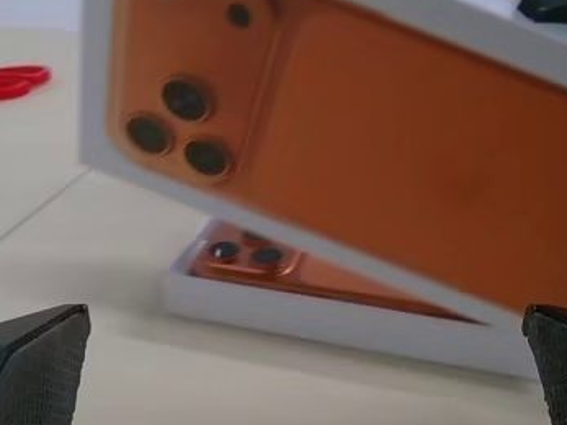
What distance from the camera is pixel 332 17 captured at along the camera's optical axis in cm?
16.4

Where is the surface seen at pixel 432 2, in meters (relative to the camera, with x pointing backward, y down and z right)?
(-0.154, -0.048, 0.034)

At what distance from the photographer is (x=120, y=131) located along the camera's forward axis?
20.8cm

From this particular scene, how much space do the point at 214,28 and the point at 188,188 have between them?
0.058 m

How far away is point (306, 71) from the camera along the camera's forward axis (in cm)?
17.6

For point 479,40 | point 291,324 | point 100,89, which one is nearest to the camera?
point 479,40

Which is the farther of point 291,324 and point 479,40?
point 291,324

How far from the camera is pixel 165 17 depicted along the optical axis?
17.8cm

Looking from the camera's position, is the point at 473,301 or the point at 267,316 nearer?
the point at 473,301

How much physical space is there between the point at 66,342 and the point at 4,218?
0.953 feet

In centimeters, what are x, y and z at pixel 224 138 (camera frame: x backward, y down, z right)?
(-19.7, -2.2, -1.8)

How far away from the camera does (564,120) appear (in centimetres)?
16.2

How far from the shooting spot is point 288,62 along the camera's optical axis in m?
0.175

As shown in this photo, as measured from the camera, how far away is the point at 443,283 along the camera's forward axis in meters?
0.204

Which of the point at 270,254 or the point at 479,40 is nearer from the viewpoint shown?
the point at 479,40

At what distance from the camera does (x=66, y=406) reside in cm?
8.8

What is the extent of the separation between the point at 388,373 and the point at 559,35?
5.43 inches

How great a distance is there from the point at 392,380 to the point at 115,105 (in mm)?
139

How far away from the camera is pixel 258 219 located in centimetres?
21.3

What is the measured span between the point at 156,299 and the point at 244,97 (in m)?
0.130

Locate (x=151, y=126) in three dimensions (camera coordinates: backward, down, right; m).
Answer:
(-0.203, -0.027, -0.042)

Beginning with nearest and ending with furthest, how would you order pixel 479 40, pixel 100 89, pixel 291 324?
pixel 479 40, pixel 100 89, pixel 291 324
